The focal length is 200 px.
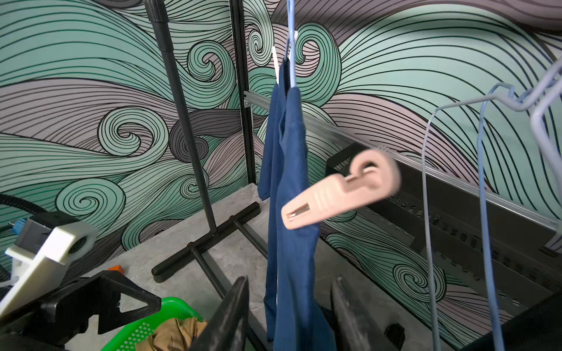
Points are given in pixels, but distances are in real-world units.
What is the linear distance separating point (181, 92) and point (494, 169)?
0.601 m

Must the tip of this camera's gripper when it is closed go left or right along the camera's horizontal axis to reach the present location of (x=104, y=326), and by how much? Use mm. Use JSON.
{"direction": "left", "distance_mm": 231}

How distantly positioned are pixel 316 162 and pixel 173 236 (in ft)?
1.831

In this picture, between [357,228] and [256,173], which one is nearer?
[357,228]

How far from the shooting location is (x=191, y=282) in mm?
582

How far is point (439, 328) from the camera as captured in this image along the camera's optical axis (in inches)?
20.82

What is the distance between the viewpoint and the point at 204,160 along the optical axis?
76.3 cm

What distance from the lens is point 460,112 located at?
333mm

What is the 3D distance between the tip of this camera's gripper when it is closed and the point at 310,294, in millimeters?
13

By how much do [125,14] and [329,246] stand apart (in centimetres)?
83.2

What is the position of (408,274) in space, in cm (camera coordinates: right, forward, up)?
(33.7, 54.3, -25.9)

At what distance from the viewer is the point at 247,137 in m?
0.848

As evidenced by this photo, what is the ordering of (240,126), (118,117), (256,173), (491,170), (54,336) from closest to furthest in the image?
(54,336)
(491,170)
(118,117)
(240,126)
(256,173)

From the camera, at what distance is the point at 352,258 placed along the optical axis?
674 millimetres

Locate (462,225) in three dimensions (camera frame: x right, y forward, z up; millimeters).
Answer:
(318, 355, -87)

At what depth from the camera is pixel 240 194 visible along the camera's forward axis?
0.885 m

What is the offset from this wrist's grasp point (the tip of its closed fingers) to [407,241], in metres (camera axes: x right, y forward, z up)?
(0.198, 0.229, -0.054)

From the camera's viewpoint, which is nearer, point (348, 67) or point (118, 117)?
point (348, 67)

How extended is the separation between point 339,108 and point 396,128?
0.142 m

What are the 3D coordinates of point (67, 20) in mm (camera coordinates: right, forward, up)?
(-451, 405, 293)

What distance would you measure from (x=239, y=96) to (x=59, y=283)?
0.666 metres

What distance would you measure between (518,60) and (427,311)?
1.866ft

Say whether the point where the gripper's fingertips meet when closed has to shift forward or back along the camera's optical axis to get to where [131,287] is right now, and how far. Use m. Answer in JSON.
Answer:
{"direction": "forward", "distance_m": 0.157}

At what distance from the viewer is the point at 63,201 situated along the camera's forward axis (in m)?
0.522

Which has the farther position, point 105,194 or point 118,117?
point 105,194

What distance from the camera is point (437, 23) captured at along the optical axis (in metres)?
0.315

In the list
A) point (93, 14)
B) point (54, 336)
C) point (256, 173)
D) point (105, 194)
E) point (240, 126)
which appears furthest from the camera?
point (256, 173)
